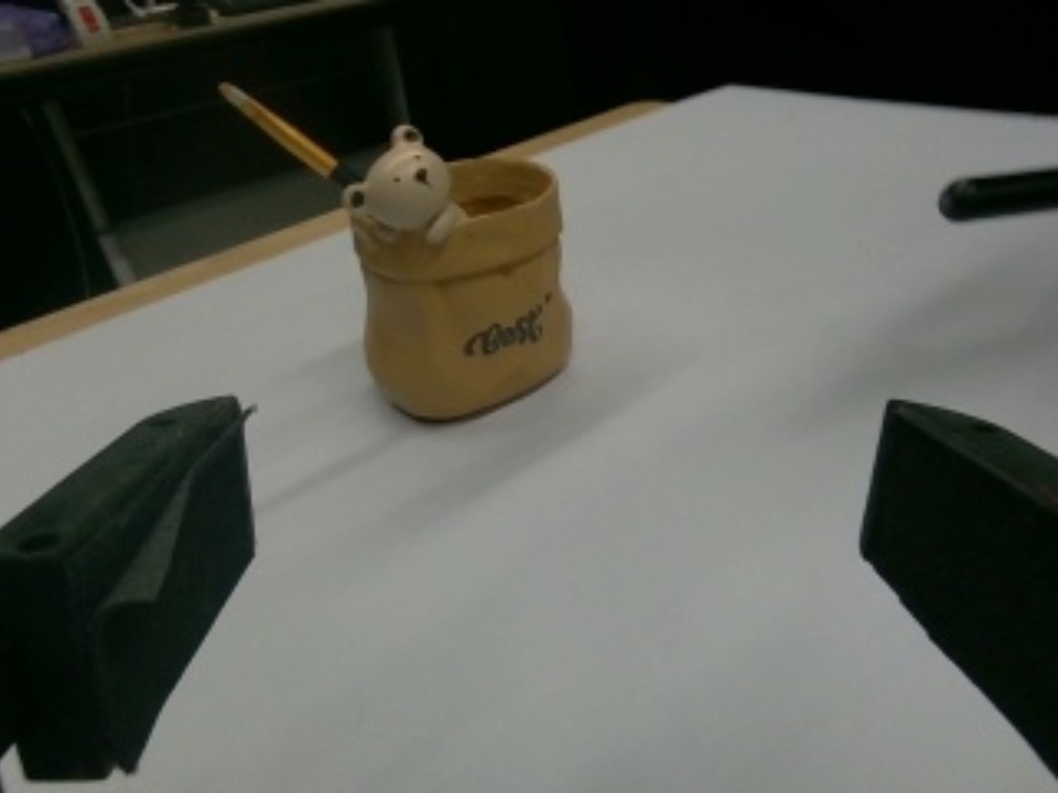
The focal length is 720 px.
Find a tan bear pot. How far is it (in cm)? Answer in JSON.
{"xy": [467, 335], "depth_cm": 25.4}
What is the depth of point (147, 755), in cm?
17.6
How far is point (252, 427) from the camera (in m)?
0.292
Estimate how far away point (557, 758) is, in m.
0.162
